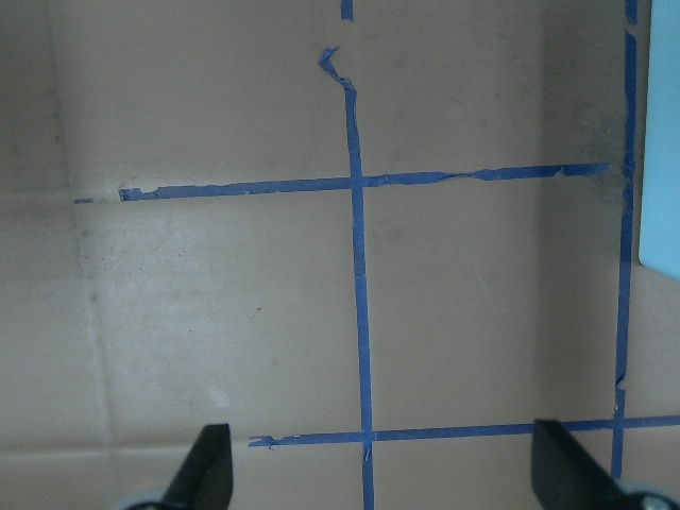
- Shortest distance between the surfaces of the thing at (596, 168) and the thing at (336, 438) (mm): 235 mm
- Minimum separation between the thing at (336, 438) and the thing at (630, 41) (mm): 239 mm
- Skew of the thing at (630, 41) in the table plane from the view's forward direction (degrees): 8 degrees
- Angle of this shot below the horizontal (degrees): 80 degrees
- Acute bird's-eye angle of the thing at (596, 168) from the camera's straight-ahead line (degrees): 82 degrees
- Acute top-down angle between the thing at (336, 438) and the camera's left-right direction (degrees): 3 degrees
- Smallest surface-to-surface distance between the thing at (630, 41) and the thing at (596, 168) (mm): 12 mm
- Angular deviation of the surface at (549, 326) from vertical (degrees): 90 degrees
